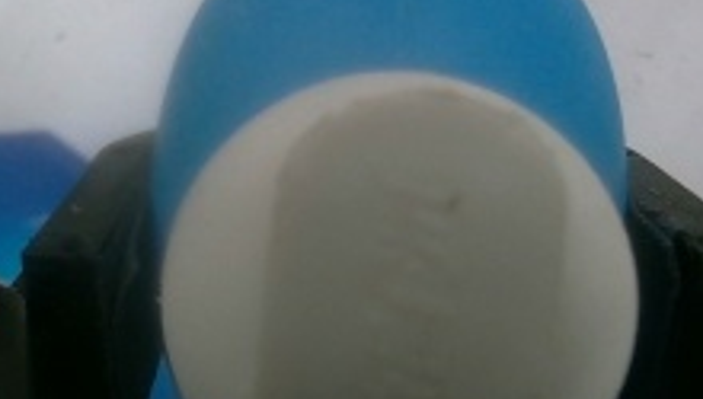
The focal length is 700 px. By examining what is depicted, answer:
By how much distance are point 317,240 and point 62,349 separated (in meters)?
0.031

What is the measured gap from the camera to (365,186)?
0.067 metres

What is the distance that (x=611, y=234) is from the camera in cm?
7.1

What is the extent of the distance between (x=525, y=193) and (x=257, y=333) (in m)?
0.030

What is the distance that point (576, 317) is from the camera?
71 millimetres

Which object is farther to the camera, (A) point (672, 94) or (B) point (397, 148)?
(A) point (672, 94)

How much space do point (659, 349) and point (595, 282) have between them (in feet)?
0.061

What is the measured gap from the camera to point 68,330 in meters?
0.073

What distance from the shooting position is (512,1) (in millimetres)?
80

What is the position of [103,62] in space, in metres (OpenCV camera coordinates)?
(-0.153, -0.085, 0.412)

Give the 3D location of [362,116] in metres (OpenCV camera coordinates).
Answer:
(0.001, -0.008, 0.066)

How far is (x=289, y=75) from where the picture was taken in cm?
7.1

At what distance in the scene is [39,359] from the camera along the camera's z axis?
72mm

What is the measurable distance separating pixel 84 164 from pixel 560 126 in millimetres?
388

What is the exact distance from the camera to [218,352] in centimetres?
7.0

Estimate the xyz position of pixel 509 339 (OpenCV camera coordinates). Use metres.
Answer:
(0.015, 0.014, 0.070)

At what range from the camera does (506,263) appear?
69mm

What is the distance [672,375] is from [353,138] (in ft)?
0.153

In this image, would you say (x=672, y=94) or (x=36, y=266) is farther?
(x=672, y=94)

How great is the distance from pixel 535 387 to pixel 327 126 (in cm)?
3.3
